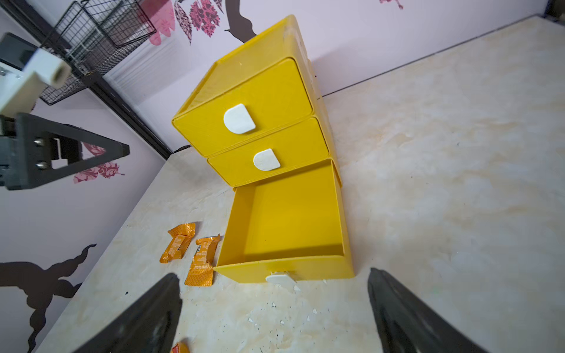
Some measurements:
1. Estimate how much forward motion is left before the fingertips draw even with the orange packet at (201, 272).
About 18.8 centimetres
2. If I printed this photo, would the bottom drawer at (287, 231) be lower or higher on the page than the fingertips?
Higher
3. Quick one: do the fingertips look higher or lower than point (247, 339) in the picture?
Higher
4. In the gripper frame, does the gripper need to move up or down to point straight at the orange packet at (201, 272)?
Down
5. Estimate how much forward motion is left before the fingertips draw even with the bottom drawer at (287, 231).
About 20.3 centimetres
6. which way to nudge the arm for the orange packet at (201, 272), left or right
Left
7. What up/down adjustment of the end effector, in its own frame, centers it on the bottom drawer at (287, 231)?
Down: 15.5 centimetres
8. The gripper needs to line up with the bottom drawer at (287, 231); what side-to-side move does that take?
Right: 1.8 centimetres
